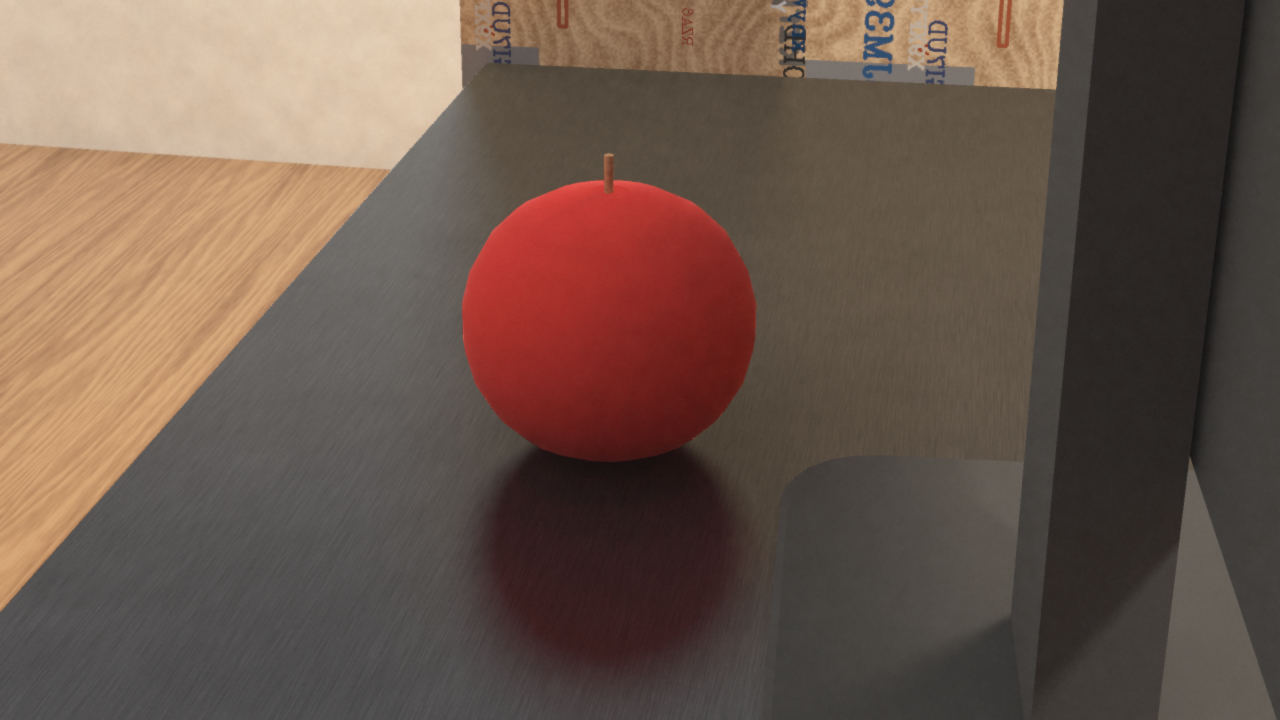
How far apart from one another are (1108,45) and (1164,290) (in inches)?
1.88

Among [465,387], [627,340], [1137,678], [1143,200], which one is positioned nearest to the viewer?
[1143,200]

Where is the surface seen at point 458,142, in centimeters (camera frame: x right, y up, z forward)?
(-7.4, 8.8, 83.3)

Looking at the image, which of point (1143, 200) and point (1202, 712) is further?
point (1202, 712)

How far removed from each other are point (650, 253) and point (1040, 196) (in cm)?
29.0

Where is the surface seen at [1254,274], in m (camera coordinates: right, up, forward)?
(0.103, 0.014, 0.344)

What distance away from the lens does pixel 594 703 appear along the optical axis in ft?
1.484

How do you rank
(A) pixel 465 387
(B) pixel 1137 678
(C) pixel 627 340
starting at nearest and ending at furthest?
1. (B) pixel 1137 678
2. (C) pixel 627 340
3. (A) pixel 465 387

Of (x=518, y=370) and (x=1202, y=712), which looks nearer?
(x=1202, y=712)

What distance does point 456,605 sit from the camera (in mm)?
491

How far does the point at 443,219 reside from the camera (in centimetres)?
74.6

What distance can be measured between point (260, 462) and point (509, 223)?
3.77 inches

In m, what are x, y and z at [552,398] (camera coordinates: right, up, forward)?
(-0.023, -0.010, 0.529)

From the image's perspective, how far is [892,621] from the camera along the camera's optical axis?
1.528 feet

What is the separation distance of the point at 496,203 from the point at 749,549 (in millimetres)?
279

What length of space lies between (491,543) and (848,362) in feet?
0.507

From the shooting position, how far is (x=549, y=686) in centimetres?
45.9

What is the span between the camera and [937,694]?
438mm

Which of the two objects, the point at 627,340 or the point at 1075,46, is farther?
the point at 627,340

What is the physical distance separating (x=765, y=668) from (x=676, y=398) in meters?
0.090

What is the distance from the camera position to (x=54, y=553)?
51.4 cm

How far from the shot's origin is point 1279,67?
33.2 cm

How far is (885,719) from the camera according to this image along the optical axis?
1.407 feet
